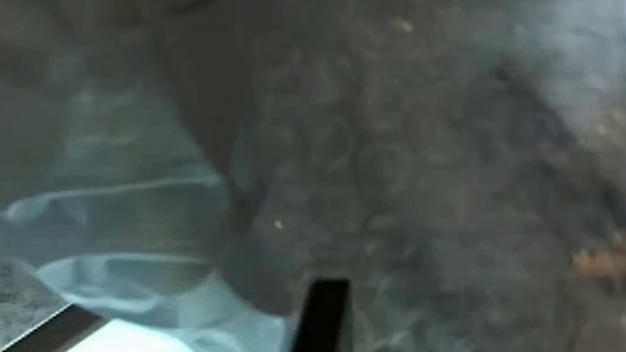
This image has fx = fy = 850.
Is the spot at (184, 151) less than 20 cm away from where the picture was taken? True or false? true
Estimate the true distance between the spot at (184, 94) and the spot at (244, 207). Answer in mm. Best guess: 26 mm.
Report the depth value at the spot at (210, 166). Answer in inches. The depth is 6.2 in.
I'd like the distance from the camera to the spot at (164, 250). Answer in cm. Depth: 16.4 cm.
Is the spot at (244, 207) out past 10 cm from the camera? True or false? true
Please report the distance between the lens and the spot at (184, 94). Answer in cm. Roughly 15.1 cm from the viewpoint.
